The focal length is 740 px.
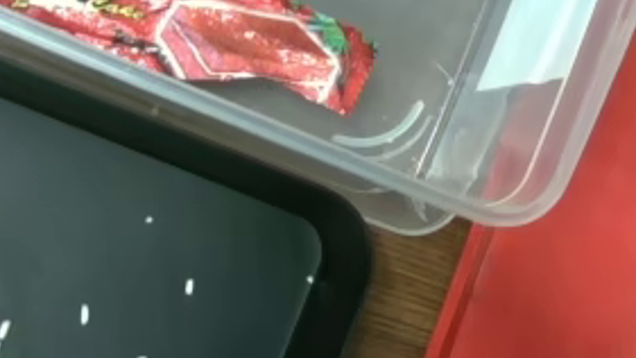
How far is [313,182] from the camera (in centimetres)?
27.1

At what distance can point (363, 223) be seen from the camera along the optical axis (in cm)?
27.3

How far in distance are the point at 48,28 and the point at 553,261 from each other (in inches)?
7.99

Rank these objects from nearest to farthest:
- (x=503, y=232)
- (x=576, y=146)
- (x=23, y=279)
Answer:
(x=576, y=146) → (x=23, y=279) → (x=503, y=232)

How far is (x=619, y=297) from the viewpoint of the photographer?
1.003 ft

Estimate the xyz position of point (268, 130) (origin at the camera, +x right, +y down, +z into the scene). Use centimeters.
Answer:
(-1.4, -1.4, 22.9)

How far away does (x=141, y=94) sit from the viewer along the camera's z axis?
262 millimetres

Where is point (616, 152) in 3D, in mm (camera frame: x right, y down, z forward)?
(131, -12, 307)

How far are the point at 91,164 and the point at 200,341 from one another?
0.235 feet

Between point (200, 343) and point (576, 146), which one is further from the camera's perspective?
point (200, 343)

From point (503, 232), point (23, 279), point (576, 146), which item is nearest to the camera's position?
point (576, 146)

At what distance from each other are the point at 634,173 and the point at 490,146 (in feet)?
0.355

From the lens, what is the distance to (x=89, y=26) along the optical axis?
261mm

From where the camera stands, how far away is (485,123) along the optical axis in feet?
0.831

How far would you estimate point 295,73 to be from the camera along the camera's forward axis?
0.270 metres

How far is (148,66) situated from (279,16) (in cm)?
4.7

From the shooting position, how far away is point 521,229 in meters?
0.298

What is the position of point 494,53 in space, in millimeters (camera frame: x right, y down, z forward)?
(67, -48, 274)

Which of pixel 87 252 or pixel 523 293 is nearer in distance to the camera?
pixel 87 252

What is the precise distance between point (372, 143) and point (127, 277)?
0.098 metres

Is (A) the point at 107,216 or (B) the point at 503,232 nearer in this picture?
(A) the point at 107,216

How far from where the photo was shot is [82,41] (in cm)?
23.5

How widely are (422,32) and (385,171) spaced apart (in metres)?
0.112
